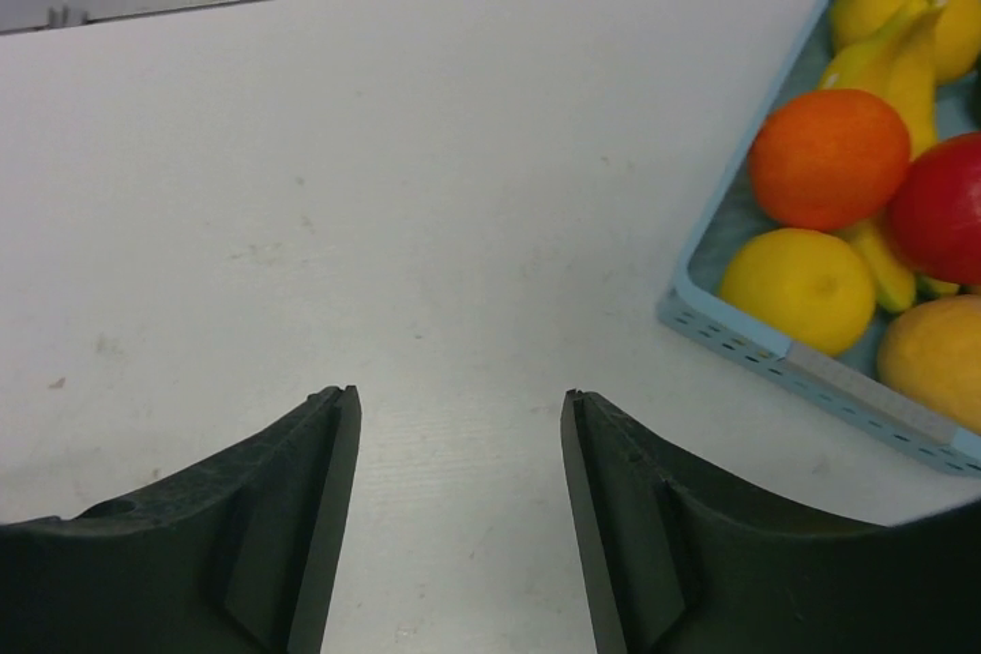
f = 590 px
### I need to line up with the lemon located at x=797, y=278. How far sideways in centimeters?
16.6 to the right

### Before grasping the blue basket located at x=837, y=382, should you move the gripper right?
Yes

### Is the orange located at x=829, y=157 on the gripper's right or left side?
right

### Where's the food located at x=969, y=210 relative to the claw, left or right?
right

